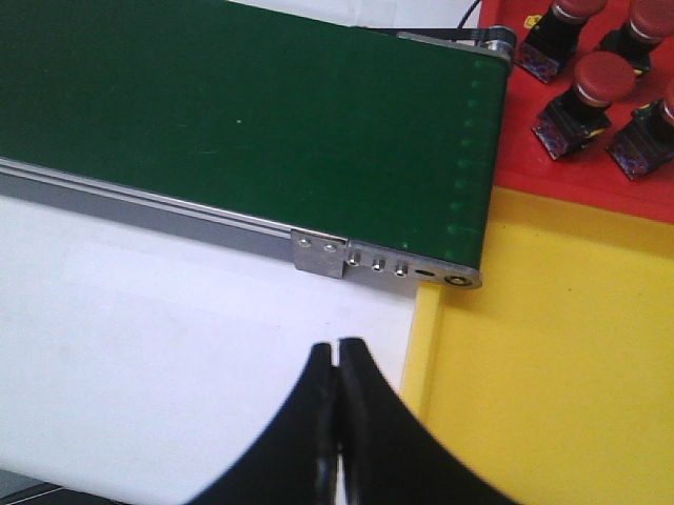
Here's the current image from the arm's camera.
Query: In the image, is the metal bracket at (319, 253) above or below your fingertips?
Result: In the image, the metal bracket at (319, 253) is above the fingertips.
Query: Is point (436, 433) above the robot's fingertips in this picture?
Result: No.
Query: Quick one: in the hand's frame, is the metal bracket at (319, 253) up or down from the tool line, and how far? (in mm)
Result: You'd move 47 mm down.
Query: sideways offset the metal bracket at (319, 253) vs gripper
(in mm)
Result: Estimate: 13 mm to the left.
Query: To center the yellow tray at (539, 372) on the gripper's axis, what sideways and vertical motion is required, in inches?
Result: It's 5.1 in to the right and 5.1 in down.
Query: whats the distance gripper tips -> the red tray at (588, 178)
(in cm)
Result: Roughly 34.1 cm.
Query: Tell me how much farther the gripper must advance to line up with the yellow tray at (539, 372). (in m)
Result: Around 0.190 m forward.
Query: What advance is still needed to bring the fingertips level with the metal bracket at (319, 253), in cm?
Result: I'd say 19.5 cm.
